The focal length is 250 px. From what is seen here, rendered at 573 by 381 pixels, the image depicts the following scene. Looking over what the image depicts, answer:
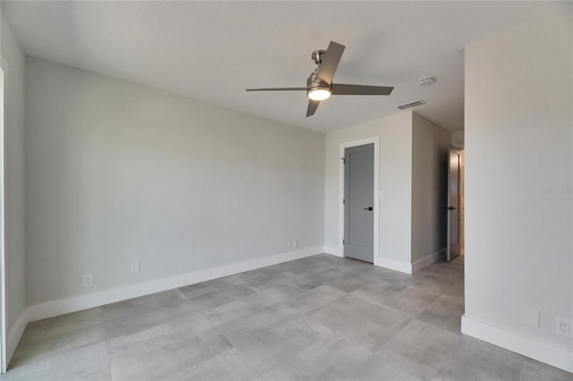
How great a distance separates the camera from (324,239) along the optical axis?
204 inches

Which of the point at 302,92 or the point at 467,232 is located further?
the point at 302,92

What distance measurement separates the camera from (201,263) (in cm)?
346

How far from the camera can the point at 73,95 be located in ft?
8.44

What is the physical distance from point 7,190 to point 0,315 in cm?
87

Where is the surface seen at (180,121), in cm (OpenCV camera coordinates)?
(-140, -91, 327)

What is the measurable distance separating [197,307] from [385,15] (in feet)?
10.4

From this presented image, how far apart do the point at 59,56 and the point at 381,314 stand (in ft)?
13.3

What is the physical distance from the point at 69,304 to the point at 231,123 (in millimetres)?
2856

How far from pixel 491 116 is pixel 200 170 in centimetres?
323

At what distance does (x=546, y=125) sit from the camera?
1804 mm

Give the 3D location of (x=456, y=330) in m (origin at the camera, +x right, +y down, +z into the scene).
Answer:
(1.52, 1.26, 2.23)

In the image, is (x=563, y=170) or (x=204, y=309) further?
(x=204, y=309)

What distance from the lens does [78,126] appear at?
102 inches

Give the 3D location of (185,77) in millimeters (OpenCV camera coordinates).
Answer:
(-1123, -1262, 2766)

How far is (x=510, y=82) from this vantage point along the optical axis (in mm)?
1961

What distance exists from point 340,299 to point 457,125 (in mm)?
3805

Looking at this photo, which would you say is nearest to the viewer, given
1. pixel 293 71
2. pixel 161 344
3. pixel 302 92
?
pixel 161 344

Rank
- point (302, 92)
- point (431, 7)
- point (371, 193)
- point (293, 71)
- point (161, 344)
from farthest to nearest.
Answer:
point (371, 193) > point (302, 92) > point (293, 71) > point (161, 344) > point (431, 7)

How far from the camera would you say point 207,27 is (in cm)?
194

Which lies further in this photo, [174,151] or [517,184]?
[174,151]

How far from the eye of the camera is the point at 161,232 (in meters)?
3.12

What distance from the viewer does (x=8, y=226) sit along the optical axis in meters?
1.90
